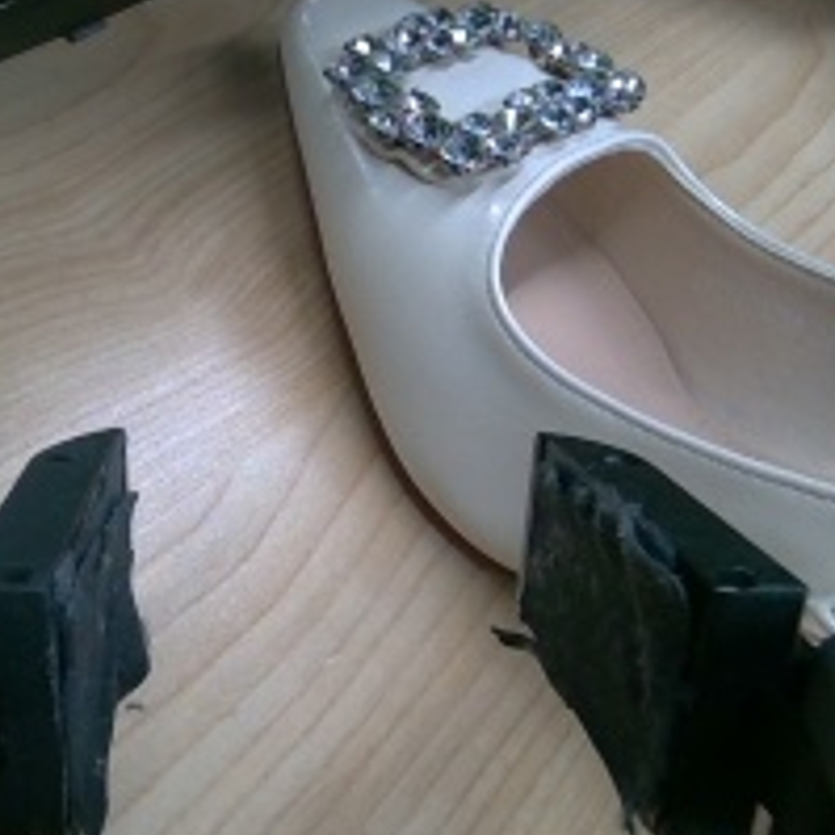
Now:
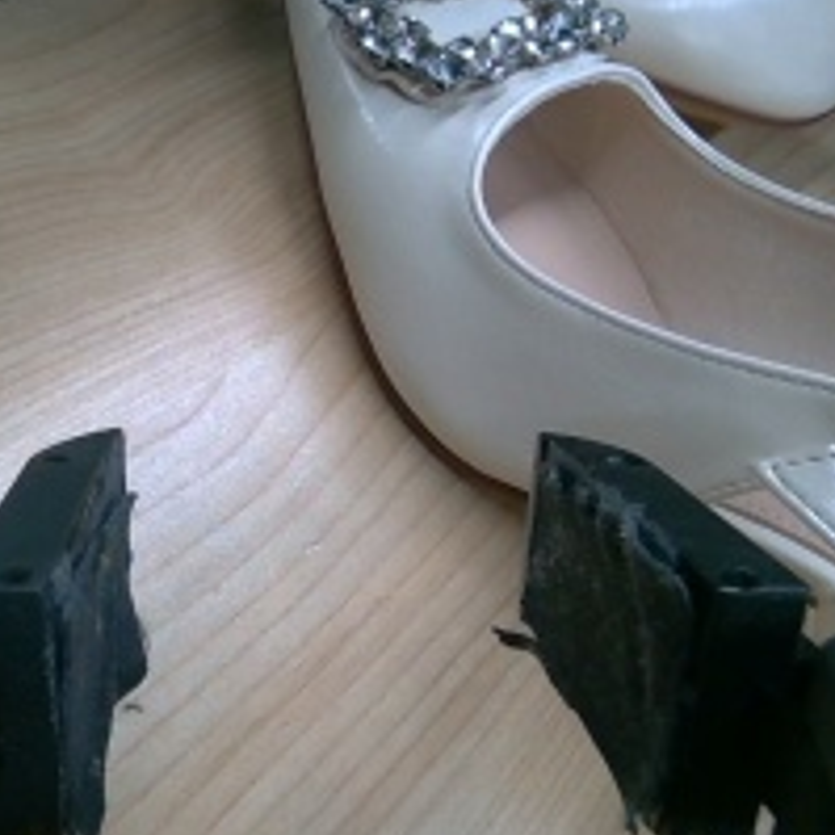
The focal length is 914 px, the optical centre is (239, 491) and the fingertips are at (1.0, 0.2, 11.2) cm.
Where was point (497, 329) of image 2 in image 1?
[514, 420]
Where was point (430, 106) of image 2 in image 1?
[442, 187]
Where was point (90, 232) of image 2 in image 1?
[86, 324]
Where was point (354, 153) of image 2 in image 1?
[363, 235]
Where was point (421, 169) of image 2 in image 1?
[436, 255]
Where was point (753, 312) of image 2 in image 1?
[782, 385]
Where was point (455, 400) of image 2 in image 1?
[468, 490]
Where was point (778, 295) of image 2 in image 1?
[809, 368]
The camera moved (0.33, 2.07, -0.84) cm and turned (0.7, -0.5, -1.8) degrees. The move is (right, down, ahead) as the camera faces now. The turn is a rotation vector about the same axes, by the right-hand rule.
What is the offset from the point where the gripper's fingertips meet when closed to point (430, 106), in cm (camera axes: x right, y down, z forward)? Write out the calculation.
Same point in image 1: (442, 187)
Lens distortion: small
Corrected for the turn = (442, 187) rotated by (-0.7, 0.5, 1.8) degrees = (459, 205)
Disparity in y = 205 - 106 = 99 px
Pixels from centre = 205 - 491 = -286 px
Depth = (focal length * move down - pixels from centre * move ahead) / disparity = (914 * 2.07 - (-286) * (-0.84)) / 99 = (1891.98 - 240.24) / 99 = 1651.74 / 99 = 16.7 cm
Right of the camera = (x - centre x) * depth / focal length = (430 - 239) * 16.7 / 914 = 3.5 cm
Down from the camera = (y - centre y) * depth / focal length = (106 - 491) * 16.7 / 914 = -7.0 cm
Offset = (right, down, depth) - fingertips = (3.5, -7.0, 16.7) - (1.0, 0.2, 11.2) = (2.5, -7.2, 5.5) cm
Is that point where the fingertips would close? no
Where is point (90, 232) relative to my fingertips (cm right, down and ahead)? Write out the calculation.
Same point in image 1: (86, 324)
Lens distortion: small
Corrected for the turn = (86, 324) rotated by (-0.7, 0.5, 1.8) degrees = (100, 331)
Disparity in y = 331 - 232 = 99 px
Pixels from centre = 331 - 491 = -160 px
Depth = (focal length * move down - pixels from centre * move ahead) / disparity = (914 * 2.07 - (-160) * (-0.84)) / 99 = (1891.98 - 134.4) / 99 = 1757.58 / 99 = 17.8 cm
Right of the camera = (x - centre x) * depth / focal length = (90 - 239) * 17.8 / 914 = -2.9 cm
Down from the camera = (y - centre y) * depth / focal length = (232 - 491) * 17.8 / 914 = -5.0 cm
Offset = (right, down, depth) - fingertips = (-2.9, -5.0, 17.8) - (1.0, 0.2, 11.2) = (-3.9, -5.2, 6.6) cm
Is that point where the fingertips would close? no
